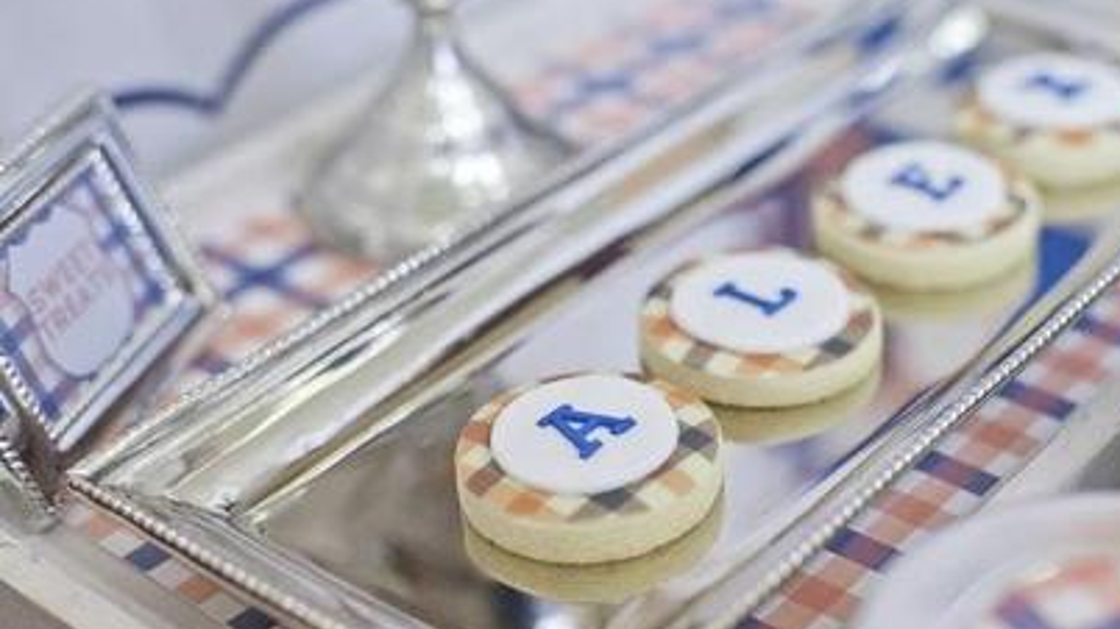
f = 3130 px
Quick one: pixel (121, 20) or the white fondant circle @ (561, 452), which is farther out from the camera?
Answer:
Pixel (121, 20)
Depth estimate for pixel (959, 271), please.
Answer:
72.9 cm
Please give distance of the round sugar cookie @ (589, 468) from pixel (121, 20).
Answer:
23.8 cm
